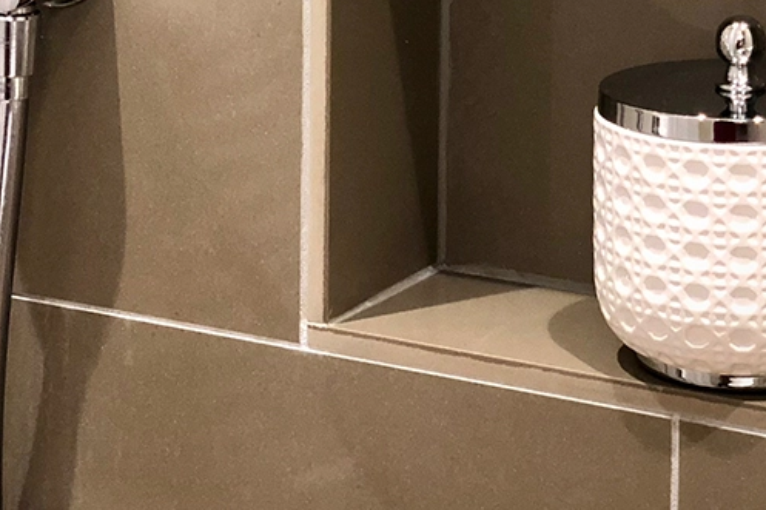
Estimate the camera's range to the white ceramic jar at column 742, row 218. 1.27 metres
Camera-to-niche ledge at column 594, row 373 range? 1.32 metres
Estimate the real-world distance between the chrome jar lid at column 740, row 96 and the white ceramic jar at column 742, row 218. 0.05 metres
Range to the spot at pixel column 703, row 241? 1.27 metres
Camera-to-spot at pixel column 278, row 196 range? 1.38 metres
Depth estimate for the chrome jar lid, please. 1.28 metres
how far away is the spot at pixel column 512, row 233 from the camera in this shot 1.43 metres
